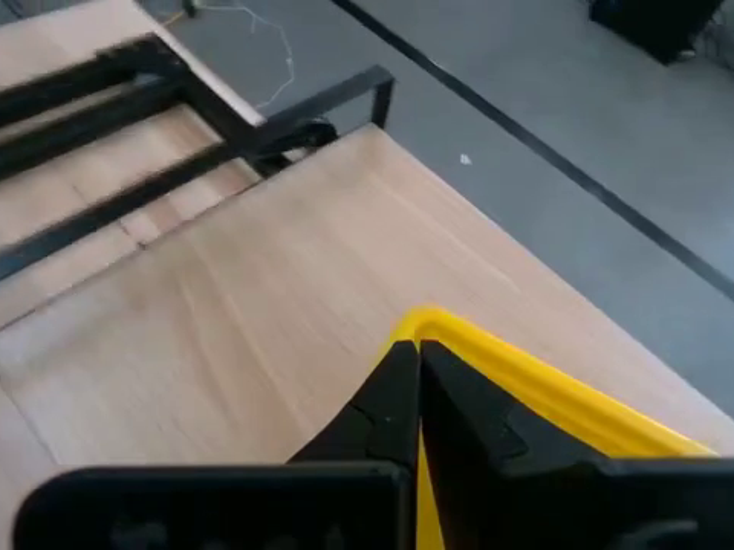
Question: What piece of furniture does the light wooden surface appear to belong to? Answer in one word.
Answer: Table

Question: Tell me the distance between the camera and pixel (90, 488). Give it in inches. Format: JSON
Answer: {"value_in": 1.4}

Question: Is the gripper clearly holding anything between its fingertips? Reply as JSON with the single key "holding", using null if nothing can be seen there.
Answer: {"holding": null}

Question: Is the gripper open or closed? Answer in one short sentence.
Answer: The gripper is closed, or very nearly so.

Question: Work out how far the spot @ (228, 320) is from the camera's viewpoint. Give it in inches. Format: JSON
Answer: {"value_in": 7.3}

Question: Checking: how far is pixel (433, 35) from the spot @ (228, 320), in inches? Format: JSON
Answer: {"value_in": 76.9}

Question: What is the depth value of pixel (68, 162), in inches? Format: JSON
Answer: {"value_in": 15.5}

